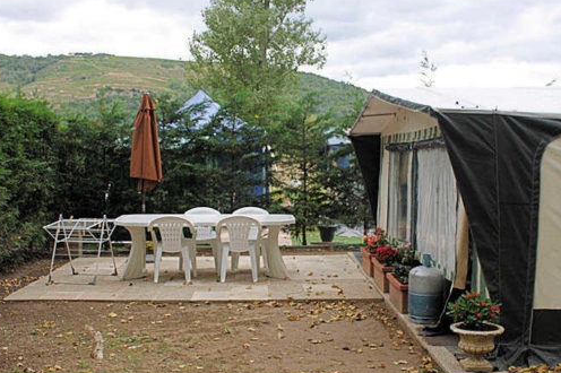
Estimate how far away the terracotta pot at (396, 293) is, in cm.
564.5
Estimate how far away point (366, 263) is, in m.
7.652
